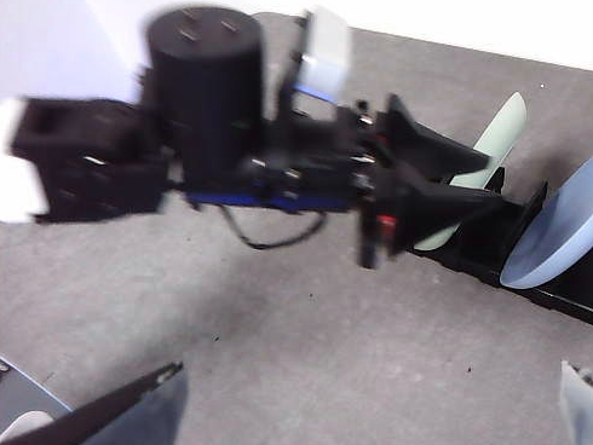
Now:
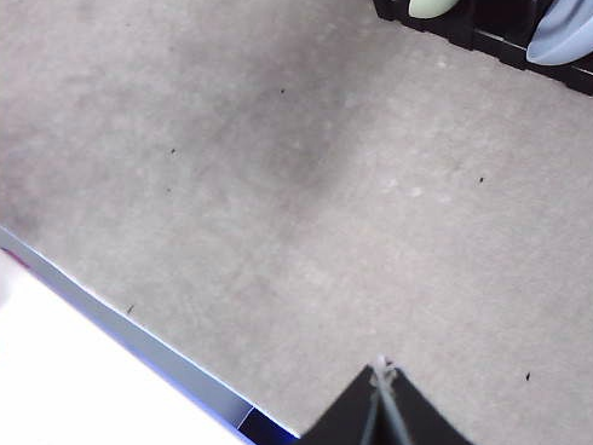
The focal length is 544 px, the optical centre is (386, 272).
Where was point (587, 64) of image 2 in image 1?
[547, 288]
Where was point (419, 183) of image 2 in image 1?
[419, 370]
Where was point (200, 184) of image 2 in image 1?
[237, 366]
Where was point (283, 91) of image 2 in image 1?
[312, 295]
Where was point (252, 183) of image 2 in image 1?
[281, 366]
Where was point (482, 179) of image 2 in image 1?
[470, 369]
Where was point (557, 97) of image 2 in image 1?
[524, 309]
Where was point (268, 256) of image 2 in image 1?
[291, 429]
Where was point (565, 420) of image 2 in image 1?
out of view
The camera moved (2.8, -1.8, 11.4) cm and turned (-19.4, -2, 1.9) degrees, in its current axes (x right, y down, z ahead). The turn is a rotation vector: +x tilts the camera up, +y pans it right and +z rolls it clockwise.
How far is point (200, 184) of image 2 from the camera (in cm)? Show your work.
Match in image 1: (237, 366)
Lens distortion: small
With the camera's turn undone = (237, 366) rotated by (19.4, 2, -1.9) degrees = (258, 185)
Shift in x = 258 - 200 = 58 px
Pixels from centre = 258 - 386 = -128 px
Depth = (focal length * move right - pixels from centre * move ahead) / shift = (544 * 2.8 - (-128) * 11.4) / 58 = (1523.2 - (-1459.2)) / 58 = 2982.4 / 58 = 51.4 cm
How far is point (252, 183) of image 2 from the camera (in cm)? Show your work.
Match in image 1: (281, 366)
Lens distortion: small
With the camera's turn undone = (281, 366) rotated by (19.4, 2, -1.9) degrees = (301, 183)
Shift in x = 301 - 252 = 49 px
Pixels from centre = 301 - 386 = -85 px
Depth = (focal length * move right - pixels from centre * move ahead) / shift = (544 * 2.8 - (-85) * 11.4) / 49 = (1523.2 - (-969)) / 49 = 2492.2 / 49 = 50.9 cm
